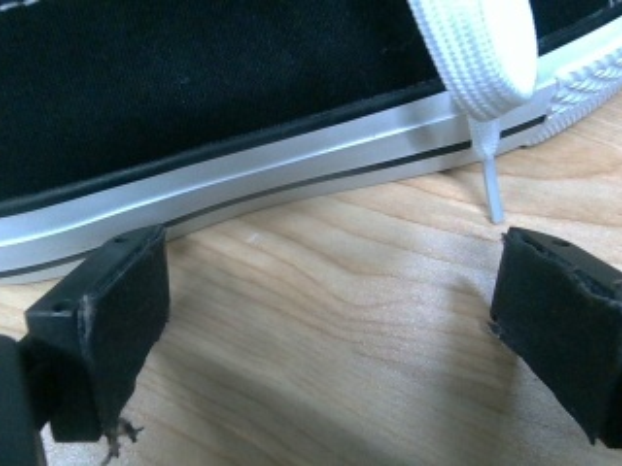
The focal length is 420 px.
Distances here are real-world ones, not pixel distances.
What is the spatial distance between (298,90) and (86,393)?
6.7 cm

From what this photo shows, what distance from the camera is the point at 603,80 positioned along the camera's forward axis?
0.374 feet

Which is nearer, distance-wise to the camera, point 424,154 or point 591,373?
point 591,373

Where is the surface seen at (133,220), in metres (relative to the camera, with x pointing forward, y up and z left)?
(0.087, 0.003, 0.038)

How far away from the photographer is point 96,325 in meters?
0.061

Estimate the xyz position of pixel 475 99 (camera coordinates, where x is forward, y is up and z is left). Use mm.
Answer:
(79, 24, -30)

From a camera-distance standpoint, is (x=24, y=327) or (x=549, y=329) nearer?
(x=549, y=329)

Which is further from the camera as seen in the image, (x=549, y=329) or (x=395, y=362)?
(x=395, y=362)

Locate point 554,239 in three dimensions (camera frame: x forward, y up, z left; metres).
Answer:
(0.082, -0.001, -0.046)

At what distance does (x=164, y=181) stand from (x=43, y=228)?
2.6 cm

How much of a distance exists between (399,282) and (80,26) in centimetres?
8.6

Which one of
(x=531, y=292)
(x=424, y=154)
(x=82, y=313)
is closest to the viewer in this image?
(x=82, y=313)

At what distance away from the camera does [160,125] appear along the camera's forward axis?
0.261ft

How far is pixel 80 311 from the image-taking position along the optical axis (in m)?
0.059

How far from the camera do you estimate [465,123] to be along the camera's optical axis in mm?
105

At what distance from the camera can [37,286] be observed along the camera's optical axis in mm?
101

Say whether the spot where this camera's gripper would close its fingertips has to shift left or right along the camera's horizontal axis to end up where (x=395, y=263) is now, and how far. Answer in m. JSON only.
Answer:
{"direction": "right", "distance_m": 0.019}

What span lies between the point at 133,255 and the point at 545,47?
10.2 centimetres

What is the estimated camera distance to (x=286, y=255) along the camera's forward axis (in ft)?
0.362

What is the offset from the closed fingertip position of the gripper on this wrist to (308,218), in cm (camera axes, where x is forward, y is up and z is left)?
(0.3, 1.0, 0.4)

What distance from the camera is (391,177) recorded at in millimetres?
118

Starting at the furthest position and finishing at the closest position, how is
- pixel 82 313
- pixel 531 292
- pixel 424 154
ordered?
pixel 424 154
pixel 531 292
pixel 82 313

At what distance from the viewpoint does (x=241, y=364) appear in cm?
9.7

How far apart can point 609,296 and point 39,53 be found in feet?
0.320

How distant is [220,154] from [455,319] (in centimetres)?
6.7

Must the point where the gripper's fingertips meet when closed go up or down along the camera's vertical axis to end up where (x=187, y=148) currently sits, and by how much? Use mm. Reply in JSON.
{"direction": "up", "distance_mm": 23}

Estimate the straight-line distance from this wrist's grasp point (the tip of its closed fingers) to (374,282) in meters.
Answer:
0.015
